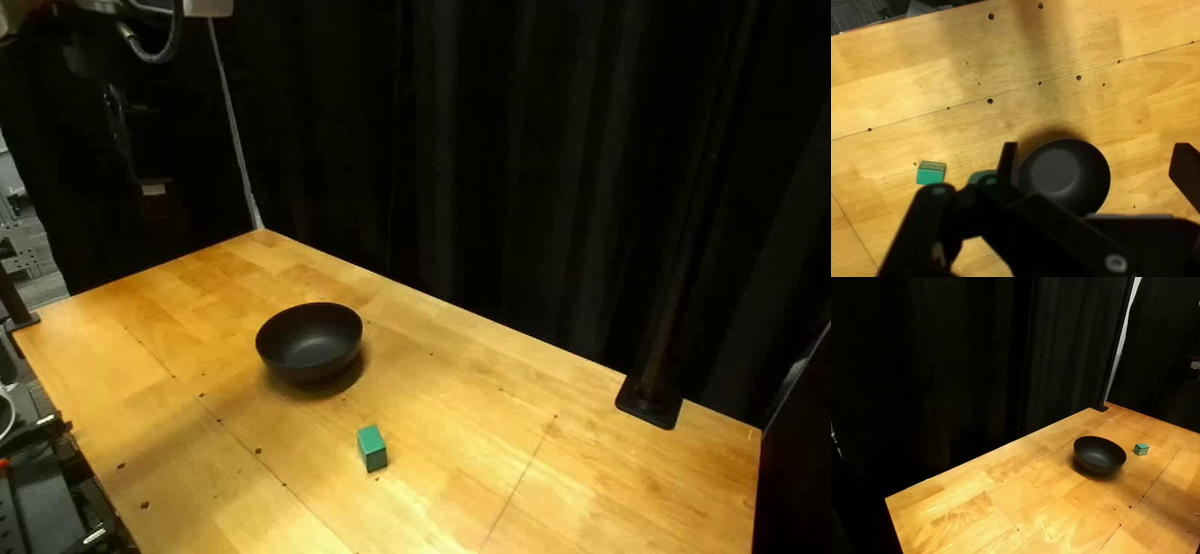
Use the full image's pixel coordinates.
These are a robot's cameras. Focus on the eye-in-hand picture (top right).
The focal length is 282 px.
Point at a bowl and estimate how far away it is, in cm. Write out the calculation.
Pixel: (1055, 171)
Edges: (1029, 154), (1108, 191)
Apparent size = sqrt((1108 - 1029)**2 + (191 - 154)**2) = 87 px
Real size ~ 15.7 cm
Depth = focal length * real size / apparent size = 282 * 15.7 / 87 = 50.9 cm
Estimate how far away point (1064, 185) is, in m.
0.540
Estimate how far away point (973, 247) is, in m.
0.531
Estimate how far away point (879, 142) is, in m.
0.465
